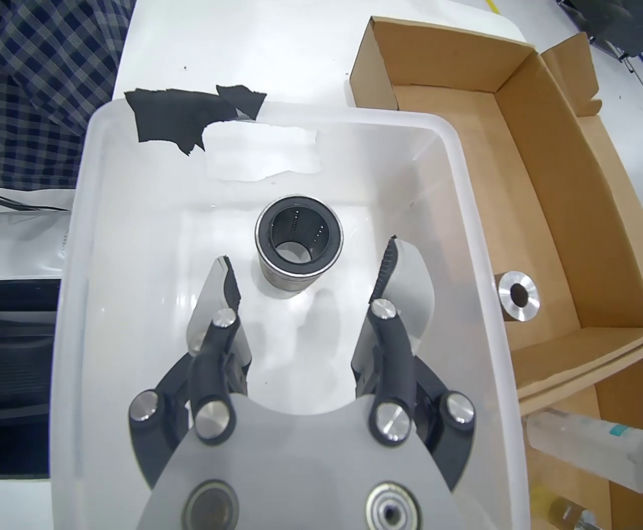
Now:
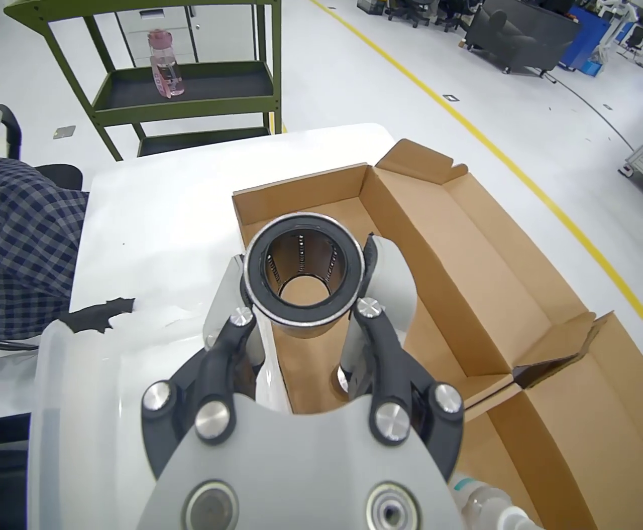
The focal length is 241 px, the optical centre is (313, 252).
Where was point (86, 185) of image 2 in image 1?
hidden
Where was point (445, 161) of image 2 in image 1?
[592, 88]
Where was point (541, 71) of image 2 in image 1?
[623, 54]
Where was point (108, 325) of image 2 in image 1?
[199, 141]
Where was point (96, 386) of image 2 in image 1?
[151, 244]
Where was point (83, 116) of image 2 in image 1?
out of view
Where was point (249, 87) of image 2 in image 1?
out of view
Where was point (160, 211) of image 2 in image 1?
[238, 37]
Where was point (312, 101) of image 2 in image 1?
out of view
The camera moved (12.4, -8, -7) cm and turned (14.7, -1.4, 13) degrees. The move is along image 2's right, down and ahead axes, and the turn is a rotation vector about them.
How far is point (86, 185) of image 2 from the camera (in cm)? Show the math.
In image 1: hidden, so can't triangulate
Estimated depth ~ 115.4 cm
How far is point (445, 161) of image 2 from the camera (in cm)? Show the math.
In image 1: (592, 88)
Lens distortion: too large to triangulate
Estimated depth ~ 41.3 cm
